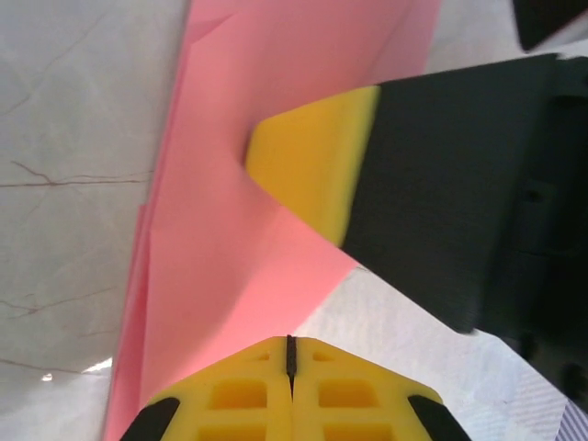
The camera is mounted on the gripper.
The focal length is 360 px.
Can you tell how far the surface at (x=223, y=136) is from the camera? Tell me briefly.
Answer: From the lens, the surface at (x=223, y=136) is about 9.9 cm away.
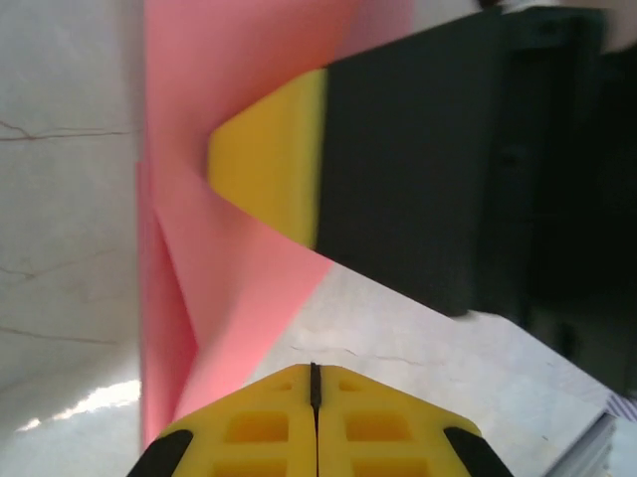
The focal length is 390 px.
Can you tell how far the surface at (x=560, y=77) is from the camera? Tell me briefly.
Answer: From the lens, the surface at (x=560, y=77) is about 6.9 cm away.
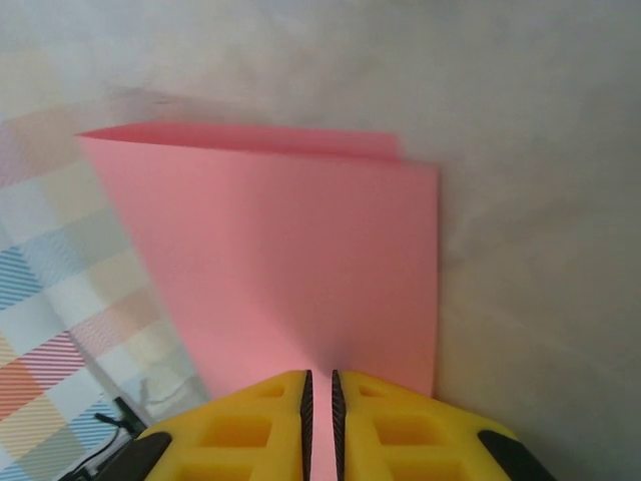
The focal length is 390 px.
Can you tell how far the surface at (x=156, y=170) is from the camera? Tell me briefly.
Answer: From the lens, the surface at (x=156, y=170) is about 10.2 cm away.
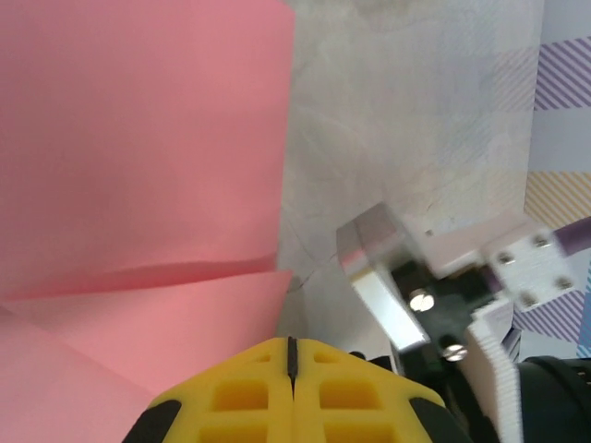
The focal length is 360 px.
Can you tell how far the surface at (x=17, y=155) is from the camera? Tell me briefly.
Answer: From the lens, the surface at (x=17, y=155) is about 9.1 cm away.
